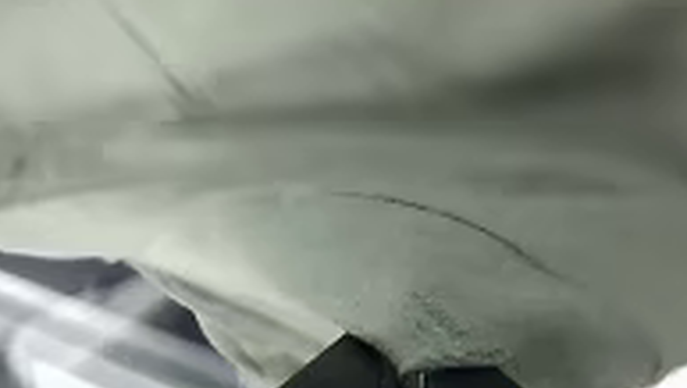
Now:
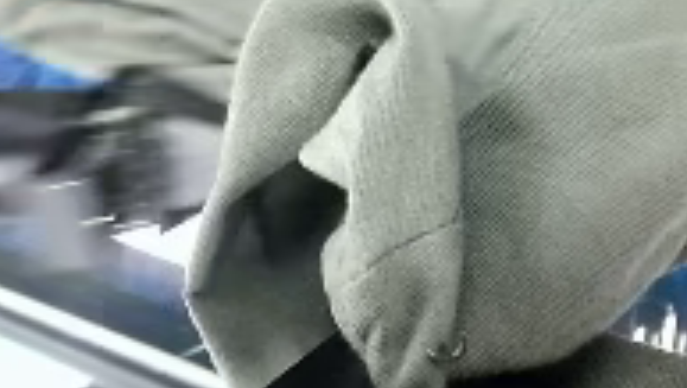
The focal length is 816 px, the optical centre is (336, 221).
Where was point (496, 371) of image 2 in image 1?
on the gripper
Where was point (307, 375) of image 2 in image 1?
on the gripper
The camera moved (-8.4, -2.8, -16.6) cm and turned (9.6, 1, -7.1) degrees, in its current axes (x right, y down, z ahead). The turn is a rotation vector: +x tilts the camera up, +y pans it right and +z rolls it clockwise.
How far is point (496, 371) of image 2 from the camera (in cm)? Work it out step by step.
In image 1: it moves with the camera, so can't triangulate
Depth by eye ≈ 13.6 cm
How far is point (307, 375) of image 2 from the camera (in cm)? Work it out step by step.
In image 1: it moves with the camera, so can't triangulate
Depth by eye ≈ 13.5 cm
